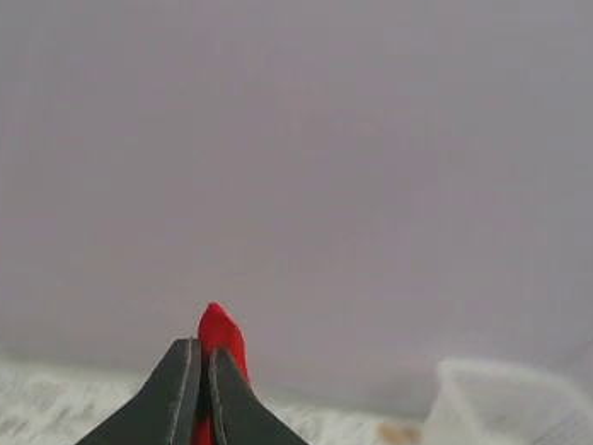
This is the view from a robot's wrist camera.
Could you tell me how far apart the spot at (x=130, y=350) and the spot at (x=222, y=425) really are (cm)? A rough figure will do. 64
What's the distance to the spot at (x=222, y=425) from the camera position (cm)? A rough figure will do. 9
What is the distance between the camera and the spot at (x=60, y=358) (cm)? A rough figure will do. 67
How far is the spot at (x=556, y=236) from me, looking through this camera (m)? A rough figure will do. 0.81
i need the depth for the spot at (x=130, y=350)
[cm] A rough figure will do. 70
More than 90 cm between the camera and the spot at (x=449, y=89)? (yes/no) no
